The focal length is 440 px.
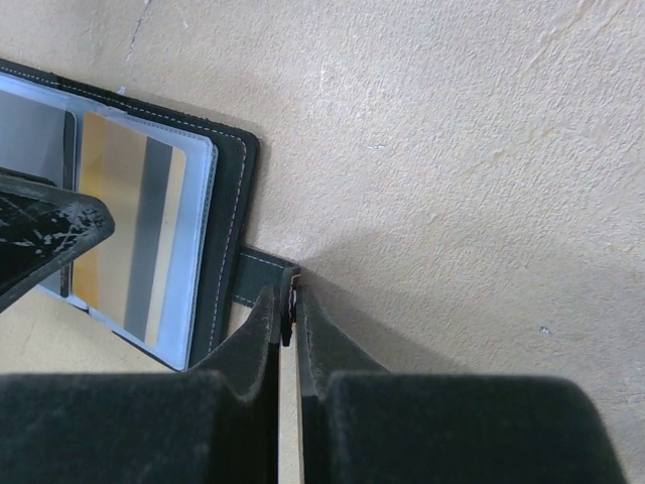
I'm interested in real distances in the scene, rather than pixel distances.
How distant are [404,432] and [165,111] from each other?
15.3 centimetres

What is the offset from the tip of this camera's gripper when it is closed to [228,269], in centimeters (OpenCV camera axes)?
(-2.3, -0.8, 0.9)

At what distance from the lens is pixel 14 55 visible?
0.188 m

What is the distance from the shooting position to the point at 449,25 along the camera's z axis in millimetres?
121

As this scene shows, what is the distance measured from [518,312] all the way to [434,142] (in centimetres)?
5.5

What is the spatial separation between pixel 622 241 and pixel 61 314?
0.236 m

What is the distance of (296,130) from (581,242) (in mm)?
88

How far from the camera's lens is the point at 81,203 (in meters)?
0.127

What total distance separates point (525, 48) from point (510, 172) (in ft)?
0.103

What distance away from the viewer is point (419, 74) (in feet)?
0.414

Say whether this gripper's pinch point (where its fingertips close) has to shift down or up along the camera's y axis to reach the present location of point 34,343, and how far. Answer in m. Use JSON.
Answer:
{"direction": "down", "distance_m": 0.039}

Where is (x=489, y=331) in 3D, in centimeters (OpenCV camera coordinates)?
(5.0, 2.7, 13.4)

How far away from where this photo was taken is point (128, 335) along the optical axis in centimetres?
18.3

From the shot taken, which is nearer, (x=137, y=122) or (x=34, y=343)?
(x=137, y=122)

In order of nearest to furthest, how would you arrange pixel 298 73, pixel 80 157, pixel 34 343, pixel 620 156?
pixel 620 156 < pixel 298 73 < pixel 80 157 < pixel 34 343

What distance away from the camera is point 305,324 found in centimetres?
10.6

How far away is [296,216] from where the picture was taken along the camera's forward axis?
5.92 inches

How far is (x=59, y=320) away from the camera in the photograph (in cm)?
21.7

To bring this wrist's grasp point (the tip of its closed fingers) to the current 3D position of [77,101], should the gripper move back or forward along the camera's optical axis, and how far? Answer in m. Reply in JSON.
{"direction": "forward", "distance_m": 0.019}

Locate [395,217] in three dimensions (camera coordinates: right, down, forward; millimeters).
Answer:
(22, -8, 138)

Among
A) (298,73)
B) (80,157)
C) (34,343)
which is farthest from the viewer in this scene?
(34,343)

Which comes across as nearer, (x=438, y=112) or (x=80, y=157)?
(x=438, y=112)

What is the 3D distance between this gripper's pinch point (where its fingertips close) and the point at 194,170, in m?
0.054

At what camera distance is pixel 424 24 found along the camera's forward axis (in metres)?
0.123

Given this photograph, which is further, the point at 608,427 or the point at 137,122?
the point at 137,122

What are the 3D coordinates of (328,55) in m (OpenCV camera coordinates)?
(0.001, -0.057, 0.135)

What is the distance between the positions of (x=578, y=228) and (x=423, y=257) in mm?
41
